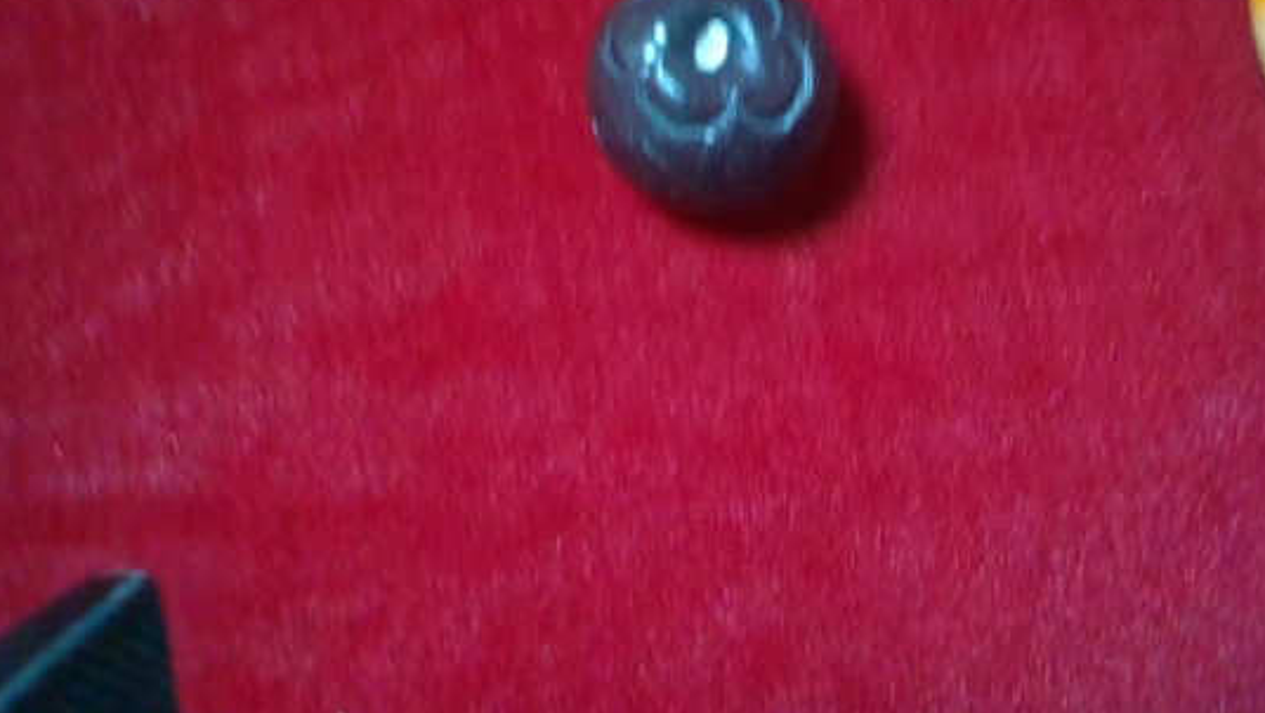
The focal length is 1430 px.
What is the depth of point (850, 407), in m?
0.35
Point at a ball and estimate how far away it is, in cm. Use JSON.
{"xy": [713, 88], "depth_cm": 31.6}
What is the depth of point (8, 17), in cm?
37.3
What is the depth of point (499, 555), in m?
0.35
